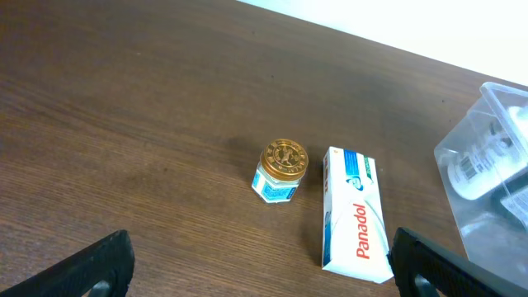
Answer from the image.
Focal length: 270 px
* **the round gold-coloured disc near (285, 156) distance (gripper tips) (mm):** 134
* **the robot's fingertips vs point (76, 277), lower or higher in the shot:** higher
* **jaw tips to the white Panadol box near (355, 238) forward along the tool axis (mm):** 92
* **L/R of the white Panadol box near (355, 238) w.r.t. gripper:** right
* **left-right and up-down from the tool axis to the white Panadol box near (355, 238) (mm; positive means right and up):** [73, -88]
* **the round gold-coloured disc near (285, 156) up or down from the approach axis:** down
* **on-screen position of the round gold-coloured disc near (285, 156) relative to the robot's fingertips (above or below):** above
